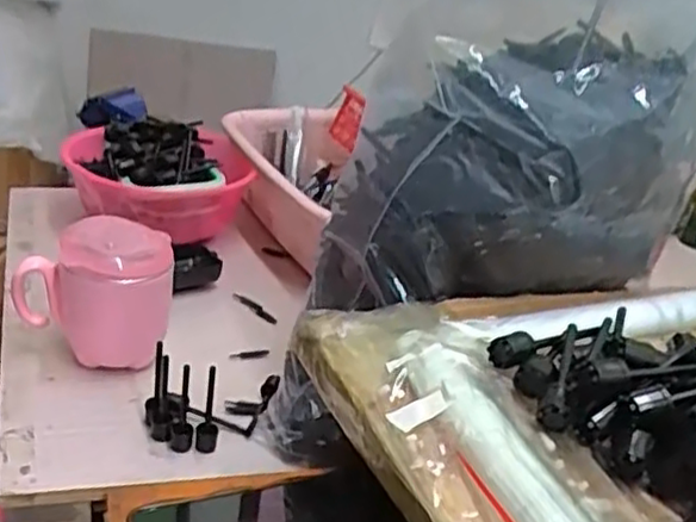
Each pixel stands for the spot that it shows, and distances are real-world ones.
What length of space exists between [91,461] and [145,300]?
119 millimetres

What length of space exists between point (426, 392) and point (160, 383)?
0.791 ft

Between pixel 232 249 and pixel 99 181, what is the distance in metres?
0.143

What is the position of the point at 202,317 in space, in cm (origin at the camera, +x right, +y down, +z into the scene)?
(-12.3, 4.8, 65.3)

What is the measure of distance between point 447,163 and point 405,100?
0.054 meters

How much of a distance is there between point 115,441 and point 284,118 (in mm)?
502

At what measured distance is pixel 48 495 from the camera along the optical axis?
44.5 centimetres

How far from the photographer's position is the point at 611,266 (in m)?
0.472

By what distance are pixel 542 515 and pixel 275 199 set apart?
567mm

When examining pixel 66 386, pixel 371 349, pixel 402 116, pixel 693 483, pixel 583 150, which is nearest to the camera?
pixel 693 483

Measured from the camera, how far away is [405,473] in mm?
304

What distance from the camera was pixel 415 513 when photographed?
0.292 metres

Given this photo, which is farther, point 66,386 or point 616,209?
point 66,386

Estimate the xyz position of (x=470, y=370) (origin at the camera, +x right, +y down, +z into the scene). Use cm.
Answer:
(5.2, 4.8, 34.6)

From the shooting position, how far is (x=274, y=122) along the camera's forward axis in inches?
35.75

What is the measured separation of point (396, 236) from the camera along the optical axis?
0.460 meters

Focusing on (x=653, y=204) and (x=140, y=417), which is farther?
(x=140, y=417)

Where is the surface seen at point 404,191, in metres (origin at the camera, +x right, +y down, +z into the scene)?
(0.030, -0.038, 0.452)

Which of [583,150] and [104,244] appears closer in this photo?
[583,150]

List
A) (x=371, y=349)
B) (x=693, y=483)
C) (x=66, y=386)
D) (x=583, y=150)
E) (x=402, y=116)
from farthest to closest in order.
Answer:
(x=66, y=386)
(x=402, y=116)
(x=583, y=150)
(x=371, y=349)
(x=693, y=483)

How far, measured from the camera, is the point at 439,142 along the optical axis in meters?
0.452

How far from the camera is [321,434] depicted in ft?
1.651

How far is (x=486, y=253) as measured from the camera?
45.4 centimetres
